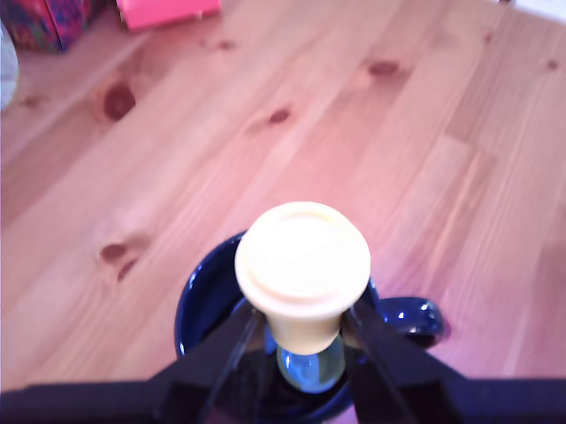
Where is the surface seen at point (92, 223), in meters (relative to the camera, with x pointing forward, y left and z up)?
(0.283, 0.136, -0.006)

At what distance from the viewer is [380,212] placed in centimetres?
28.9

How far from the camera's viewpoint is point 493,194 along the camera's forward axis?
0.297m

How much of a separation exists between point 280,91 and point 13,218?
0.744 ft

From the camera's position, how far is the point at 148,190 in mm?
296

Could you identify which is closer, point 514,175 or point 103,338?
point 103,338

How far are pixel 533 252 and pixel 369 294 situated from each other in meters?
0.177

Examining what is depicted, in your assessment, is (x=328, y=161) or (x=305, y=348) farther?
(x=328, y=161)

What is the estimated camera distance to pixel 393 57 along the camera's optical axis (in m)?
0.368

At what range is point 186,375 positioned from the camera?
78mm

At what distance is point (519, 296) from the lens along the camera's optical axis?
0.260m

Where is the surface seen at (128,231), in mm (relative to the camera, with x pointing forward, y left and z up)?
(279, 110, -12)

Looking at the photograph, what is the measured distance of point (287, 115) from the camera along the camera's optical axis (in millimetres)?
333

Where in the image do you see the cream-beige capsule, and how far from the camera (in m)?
(302,265), 0.103 m

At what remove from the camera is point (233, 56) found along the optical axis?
36.7cm

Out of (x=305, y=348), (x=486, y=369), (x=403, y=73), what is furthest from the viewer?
(x=403, y=73)

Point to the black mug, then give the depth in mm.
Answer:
(199, 306), 171 mm

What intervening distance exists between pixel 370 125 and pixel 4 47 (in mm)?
300

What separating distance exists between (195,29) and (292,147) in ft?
0.553
